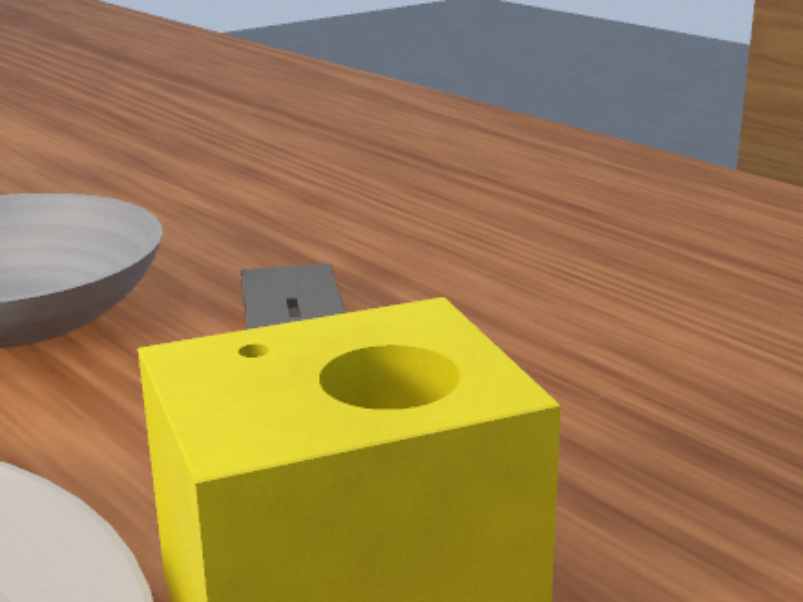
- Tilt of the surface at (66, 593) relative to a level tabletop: 22 deg
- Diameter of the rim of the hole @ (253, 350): 0.7 cm
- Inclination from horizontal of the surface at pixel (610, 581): 0 deg
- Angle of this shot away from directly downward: 66 deg
